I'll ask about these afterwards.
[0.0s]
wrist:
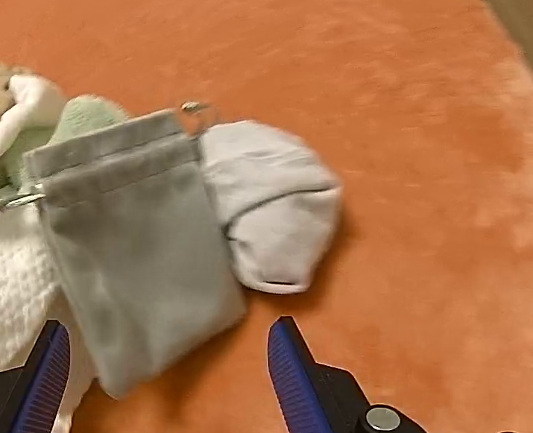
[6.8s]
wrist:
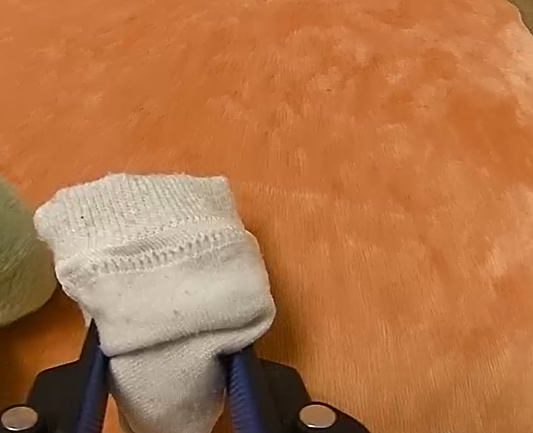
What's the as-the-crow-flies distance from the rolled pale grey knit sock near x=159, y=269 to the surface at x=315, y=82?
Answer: 0.105 m
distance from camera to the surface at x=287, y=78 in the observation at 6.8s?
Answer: 0.174 m
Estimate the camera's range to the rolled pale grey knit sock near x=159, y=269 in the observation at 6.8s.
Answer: 0.100 m
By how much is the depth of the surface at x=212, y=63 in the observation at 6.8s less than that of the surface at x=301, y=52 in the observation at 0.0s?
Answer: 0.097 m
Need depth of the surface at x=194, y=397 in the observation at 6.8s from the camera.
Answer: 0.100 m
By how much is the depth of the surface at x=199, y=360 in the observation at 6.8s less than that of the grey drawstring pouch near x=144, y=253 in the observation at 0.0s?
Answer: 0.068 m
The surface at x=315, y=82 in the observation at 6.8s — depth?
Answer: 0.173 m
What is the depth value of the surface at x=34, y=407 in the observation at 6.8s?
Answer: 0.076 m
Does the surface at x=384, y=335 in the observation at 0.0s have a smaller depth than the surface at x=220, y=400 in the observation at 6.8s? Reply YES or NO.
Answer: NO
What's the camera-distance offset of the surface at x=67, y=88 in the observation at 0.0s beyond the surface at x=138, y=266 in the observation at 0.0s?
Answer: 0.127 m
